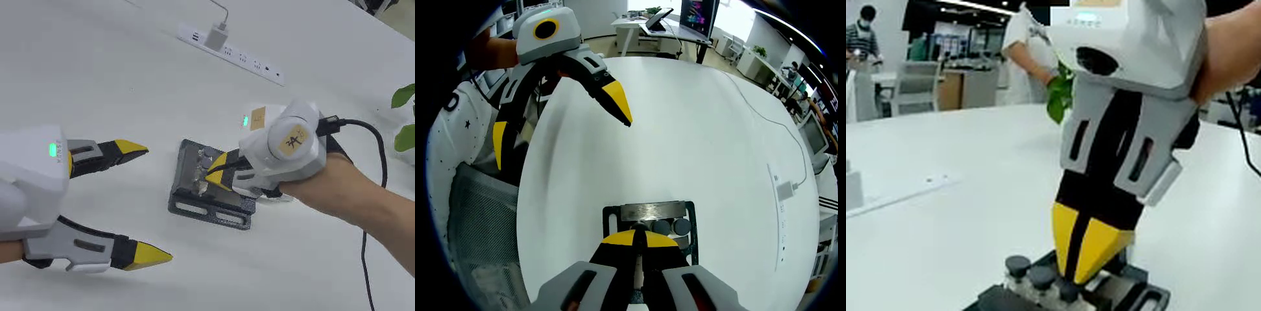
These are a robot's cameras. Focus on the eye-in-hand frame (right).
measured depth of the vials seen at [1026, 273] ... 23.3 cm
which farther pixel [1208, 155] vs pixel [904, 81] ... pixel [904, 81]
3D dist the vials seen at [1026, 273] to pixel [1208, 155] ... 91.3 cm
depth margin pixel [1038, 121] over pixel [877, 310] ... 97.5 cm
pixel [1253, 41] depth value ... 18.5 cm
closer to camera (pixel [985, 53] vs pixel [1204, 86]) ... pixel [1204, 86]
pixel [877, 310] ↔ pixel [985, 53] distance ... 654.0 cm
